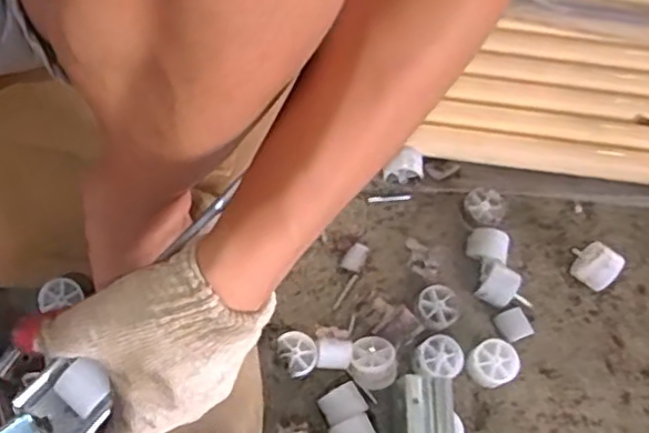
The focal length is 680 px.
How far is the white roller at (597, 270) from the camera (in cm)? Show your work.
Opposite edges: (574, 251), (616, 280)
Real span ~ 4.3 cm
Span in pixels = sqrt((616 - 574)**2 + (280 - 251)**2) = 51 px
Distance from the camera = focal length * real span / span in pixels = 680 * 4.3 / 51 = 57.3 cm
